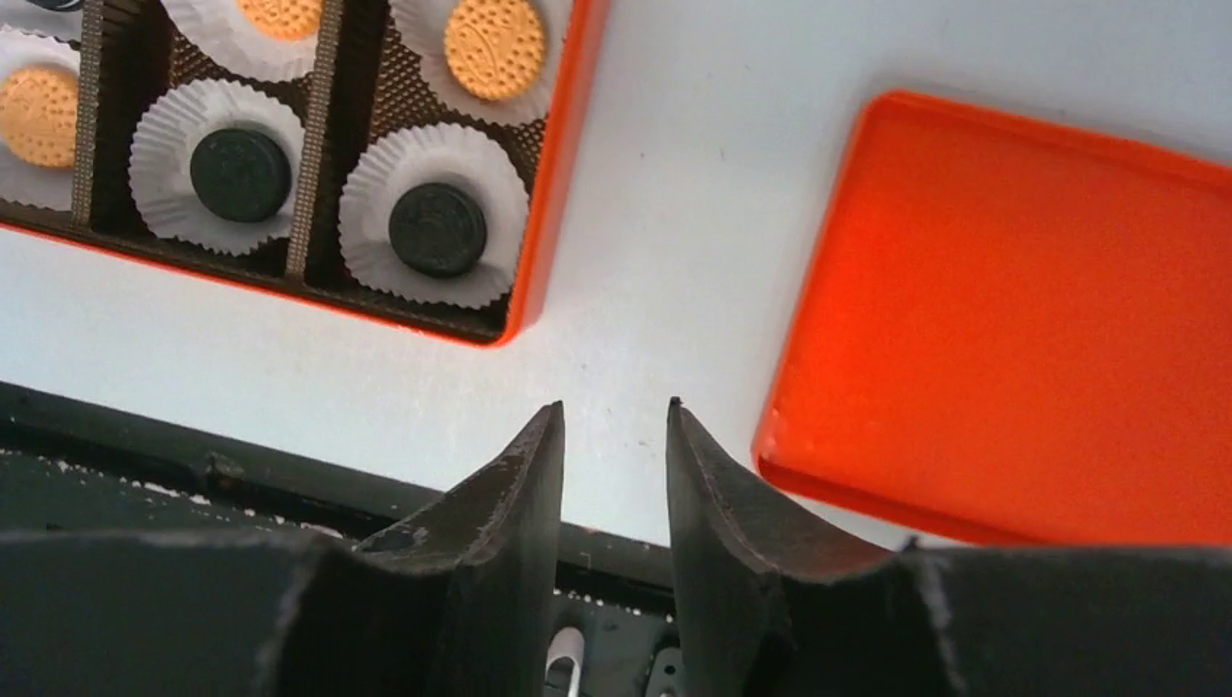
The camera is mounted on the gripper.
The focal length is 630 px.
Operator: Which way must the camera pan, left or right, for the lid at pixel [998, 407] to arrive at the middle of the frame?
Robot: Right
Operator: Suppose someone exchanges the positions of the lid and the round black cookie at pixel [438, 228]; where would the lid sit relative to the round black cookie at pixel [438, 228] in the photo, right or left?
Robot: Left
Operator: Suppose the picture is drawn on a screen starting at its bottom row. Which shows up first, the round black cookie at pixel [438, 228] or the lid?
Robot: The lid
